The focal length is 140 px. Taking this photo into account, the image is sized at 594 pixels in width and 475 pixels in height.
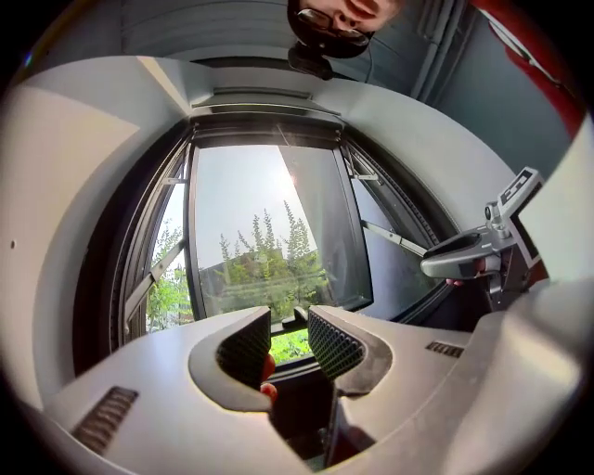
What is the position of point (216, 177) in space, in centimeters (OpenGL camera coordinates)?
(-30.9, 23.6, -47.6)

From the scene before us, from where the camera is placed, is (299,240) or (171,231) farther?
(299,240)

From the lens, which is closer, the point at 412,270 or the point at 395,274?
the point at 412,270

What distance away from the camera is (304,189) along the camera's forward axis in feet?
1.894

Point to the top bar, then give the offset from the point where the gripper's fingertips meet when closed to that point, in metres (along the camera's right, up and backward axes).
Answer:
(264, 109), offset (-0.147, 0.620, -0.371)

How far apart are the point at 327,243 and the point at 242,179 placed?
0.426 m

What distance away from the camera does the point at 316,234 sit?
1.854ft

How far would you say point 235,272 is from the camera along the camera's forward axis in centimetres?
45.5

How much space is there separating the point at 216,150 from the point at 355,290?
0.866m

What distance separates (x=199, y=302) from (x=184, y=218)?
287 millimetres

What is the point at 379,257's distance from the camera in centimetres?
53.8

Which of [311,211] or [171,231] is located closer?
[171,231]

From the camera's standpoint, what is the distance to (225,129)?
449mm

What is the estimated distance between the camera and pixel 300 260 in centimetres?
53.1

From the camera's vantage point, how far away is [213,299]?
421mm

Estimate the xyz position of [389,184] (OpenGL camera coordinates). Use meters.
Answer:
(0.308, 0.182, -0.401)

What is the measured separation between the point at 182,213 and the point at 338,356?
0.547 meters

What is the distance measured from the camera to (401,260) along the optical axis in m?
0.453
